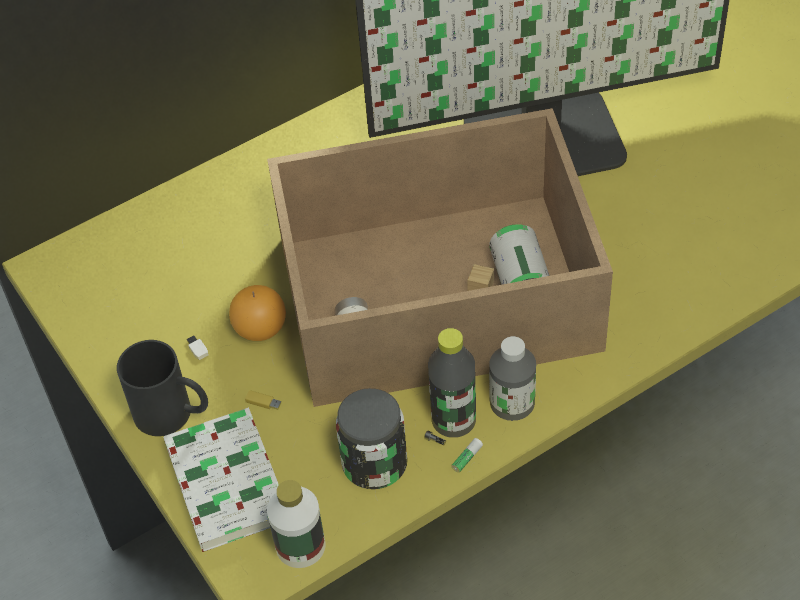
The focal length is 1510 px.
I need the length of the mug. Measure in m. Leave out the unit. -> 0.13
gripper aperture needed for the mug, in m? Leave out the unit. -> 0.08
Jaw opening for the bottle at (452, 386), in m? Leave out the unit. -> 0.06
